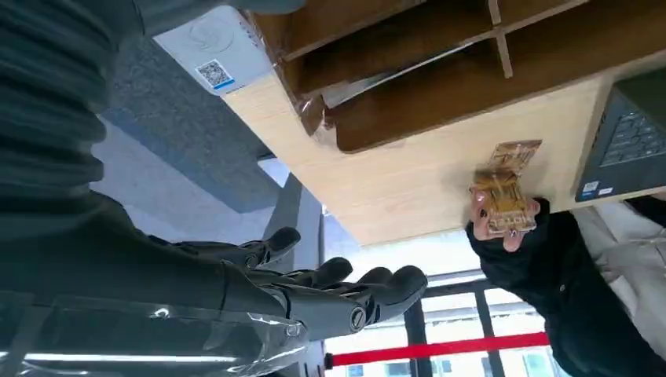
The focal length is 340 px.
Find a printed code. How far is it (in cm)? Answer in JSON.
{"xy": [211, 71], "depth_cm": 27.5}
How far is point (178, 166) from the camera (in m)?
1.663
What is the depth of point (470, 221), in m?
0.599
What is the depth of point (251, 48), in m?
0.259
